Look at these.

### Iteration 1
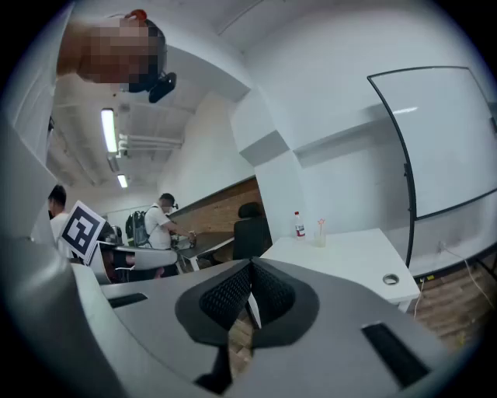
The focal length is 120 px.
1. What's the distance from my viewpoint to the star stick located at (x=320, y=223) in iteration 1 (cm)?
about 57.5 centimeters

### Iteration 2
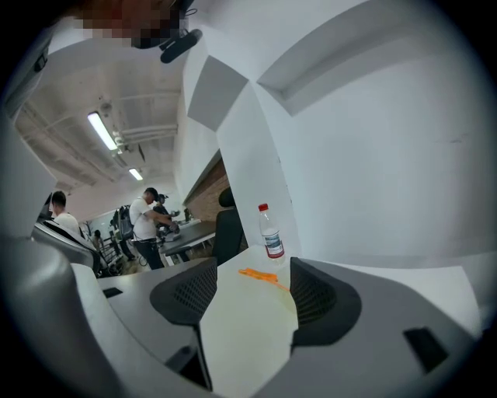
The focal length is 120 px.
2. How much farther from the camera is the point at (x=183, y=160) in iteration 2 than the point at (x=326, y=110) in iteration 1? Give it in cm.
121.7 centimeters
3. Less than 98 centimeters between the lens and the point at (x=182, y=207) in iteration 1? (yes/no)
no
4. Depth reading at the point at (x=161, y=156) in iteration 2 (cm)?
about 295.9 centimeters
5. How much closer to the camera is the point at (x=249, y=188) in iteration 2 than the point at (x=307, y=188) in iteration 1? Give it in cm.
43.9 centimeters
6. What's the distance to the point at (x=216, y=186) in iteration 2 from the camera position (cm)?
about 129.9 centimeters
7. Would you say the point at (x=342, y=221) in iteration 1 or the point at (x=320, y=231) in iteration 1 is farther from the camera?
the point at (x=342, y=221) in iteration 1
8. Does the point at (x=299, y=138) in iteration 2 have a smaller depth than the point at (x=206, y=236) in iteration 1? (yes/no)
yes
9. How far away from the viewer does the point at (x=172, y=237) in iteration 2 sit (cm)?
about 123.9 centimeters
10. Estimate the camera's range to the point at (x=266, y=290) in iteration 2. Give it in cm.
about 28.0 centimeters
